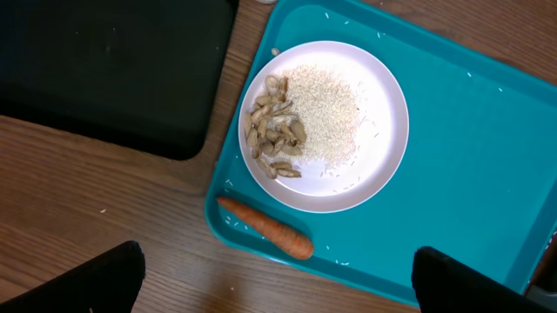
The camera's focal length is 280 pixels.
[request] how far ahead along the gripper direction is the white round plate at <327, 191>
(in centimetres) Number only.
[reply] 21.2
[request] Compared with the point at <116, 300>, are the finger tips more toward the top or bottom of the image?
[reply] Top.
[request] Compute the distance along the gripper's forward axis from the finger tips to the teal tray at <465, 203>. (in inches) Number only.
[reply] 8.6
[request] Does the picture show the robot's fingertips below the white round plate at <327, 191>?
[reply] Yes.
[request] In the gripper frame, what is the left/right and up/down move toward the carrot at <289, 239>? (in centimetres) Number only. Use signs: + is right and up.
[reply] (1.1, -15.2)
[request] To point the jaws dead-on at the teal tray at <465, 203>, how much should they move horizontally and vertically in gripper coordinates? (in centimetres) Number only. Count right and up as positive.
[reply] (23.1, -13.3)
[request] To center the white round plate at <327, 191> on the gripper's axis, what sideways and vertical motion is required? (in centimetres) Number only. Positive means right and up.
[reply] (5.7, -11.2)
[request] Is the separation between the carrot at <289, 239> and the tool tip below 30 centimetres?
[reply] Yes.
